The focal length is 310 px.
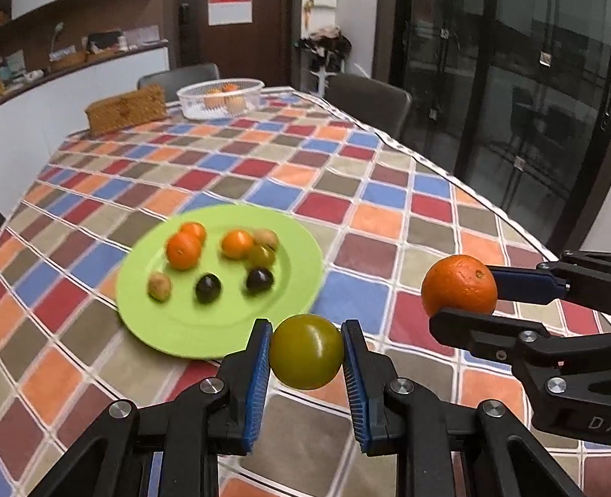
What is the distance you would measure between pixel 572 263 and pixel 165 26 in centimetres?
230.8

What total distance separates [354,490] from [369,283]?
0.21 metres

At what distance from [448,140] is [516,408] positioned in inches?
65.77

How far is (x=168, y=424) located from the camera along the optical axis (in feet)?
0.20

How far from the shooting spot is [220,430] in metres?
0.07

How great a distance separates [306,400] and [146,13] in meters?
2.29

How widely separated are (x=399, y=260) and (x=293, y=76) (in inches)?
89.22

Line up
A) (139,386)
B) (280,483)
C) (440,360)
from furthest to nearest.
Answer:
(440,360), (139,386), (280,483)

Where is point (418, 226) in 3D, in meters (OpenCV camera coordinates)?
(0.156, -0.031, 0.409)

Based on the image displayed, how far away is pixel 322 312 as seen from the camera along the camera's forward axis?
29.2 cm

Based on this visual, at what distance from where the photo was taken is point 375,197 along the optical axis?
46.1 centimetres

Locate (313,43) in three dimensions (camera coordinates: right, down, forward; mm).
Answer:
(54, -1454, 1846)

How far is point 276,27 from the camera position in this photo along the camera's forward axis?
1989mm

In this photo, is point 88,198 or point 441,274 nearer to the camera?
point 441,274

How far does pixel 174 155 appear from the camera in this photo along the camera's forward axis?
586 millimetres

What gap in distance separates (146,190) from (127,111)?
49.5 cm

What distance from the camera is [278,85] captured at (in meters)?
2.32

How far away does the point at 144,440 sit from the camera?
0.200 ft

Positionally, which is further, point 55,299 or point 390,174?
point 390,174

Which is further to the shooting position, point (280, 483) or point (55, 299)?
point (55, 299)

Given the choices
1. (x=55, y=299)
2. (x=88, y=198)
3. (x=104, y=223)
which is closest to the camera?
(x=55, y=299)

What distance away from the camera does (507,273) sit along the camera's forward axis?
0.14 meters

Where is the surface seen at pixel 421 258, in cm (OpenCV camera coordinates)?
(14.0, 1.2, 35.6)
